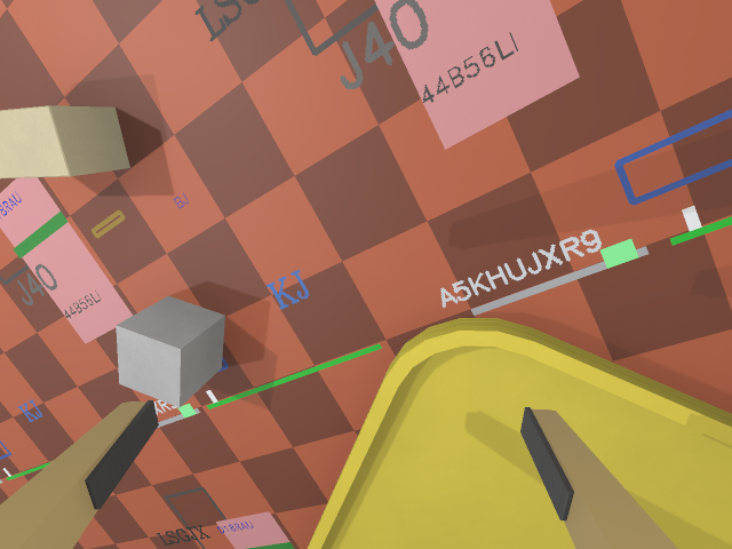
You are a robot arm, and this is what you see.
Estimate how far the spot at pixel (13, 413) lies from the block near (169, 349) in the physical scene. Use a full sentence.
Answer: From the block near (169, 349) to the spot at pixel (13, 413) it is 8.9 in.
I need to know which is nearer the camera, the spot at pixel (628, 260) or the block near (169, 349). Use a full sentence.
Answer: Of the spot at pixel (628, 260) and the block near (169, 349), nearest the camera position is the spot at pixel (628, 260).
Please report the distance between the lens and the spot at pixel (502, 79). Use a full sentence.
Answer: The estimated depth of the spot at pixel (502, 79) from the camera is 5.8 in.
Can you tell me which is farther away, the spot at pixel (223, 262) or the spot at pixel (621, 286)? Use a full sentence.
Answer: Of the spot at pixel (223, 262) and the spot at pixel (621, 286), the one with the larger depth is the spot at pixel (223, 262).
